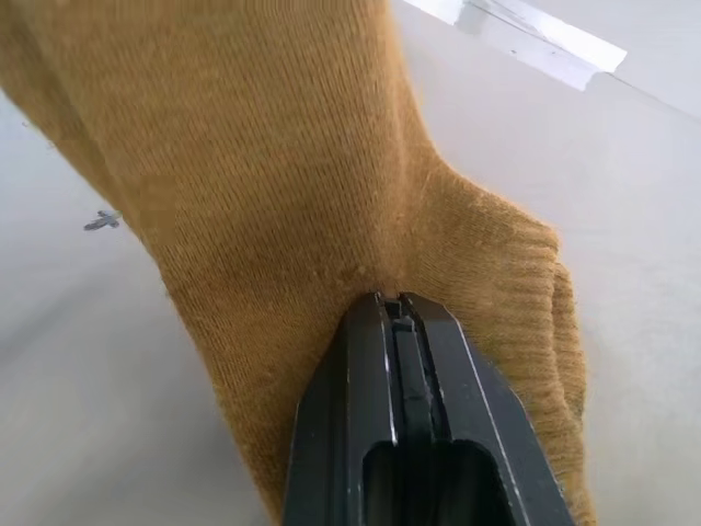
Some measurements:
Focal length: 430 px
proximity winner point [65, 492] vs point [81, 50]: point [81, 50]
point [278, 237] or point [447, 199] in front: point [278, 237]
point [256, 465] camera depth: 83 millimetres
